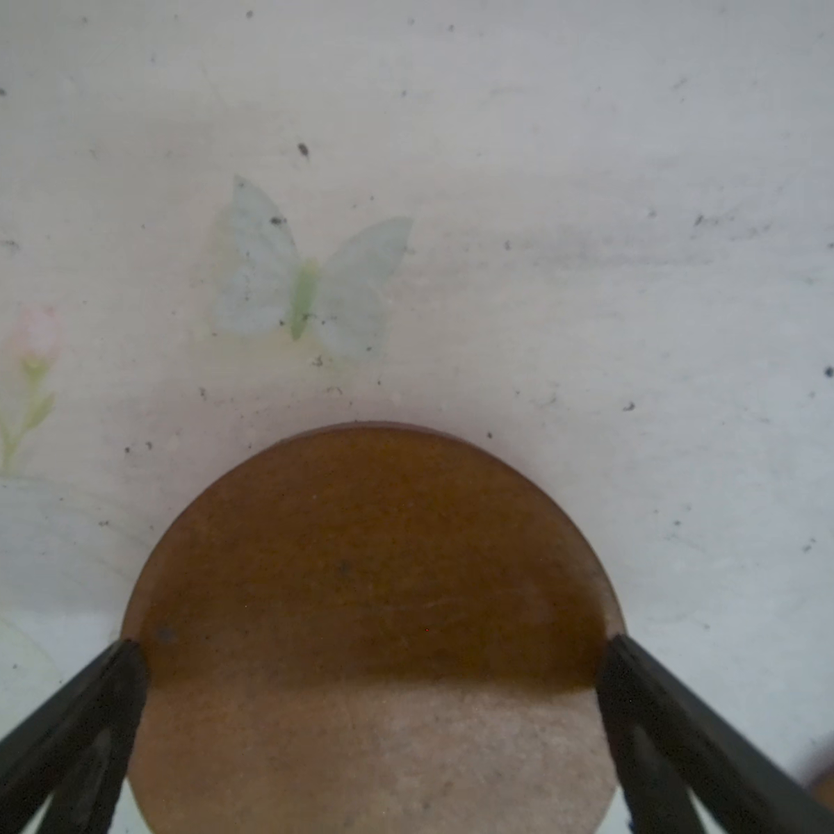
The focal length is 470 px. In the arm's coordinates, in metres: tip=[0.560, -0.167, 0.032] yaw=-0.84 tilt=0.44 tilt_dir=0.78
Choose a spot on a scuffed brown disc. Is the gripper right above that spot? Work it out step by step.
Scuffed brown disc: at (373, 615)
Where the gripper would land: (369, 659)
Offset right in the image ≈ 0.001 m
Offset up in the image ≈ 0.009 m
Image right, in the arm's axes = (cos(yaw), sin(yaw)) = (cos(-0.84), sin(-0.84)) = (0.667, -0.745)
Image up, in the arm's axes = (-sin(yaw), cos(yaw)) = (0.745, 0.667)
Move = offset right × image right + offset up × image up = 0.001 × (0.667, -0.745) + 0.009 × (0.745, 0.667) = (0.007, 0.005) m
Goal = tip + move = (0.560, -0.167) + (0.007, 0.005) = (0.567, -0.162) m
Length of the move = √(0.007² + 0.005²) = 0.009 m
Lined up (within 0.02 m)? 0.009 < 0.02, so yes
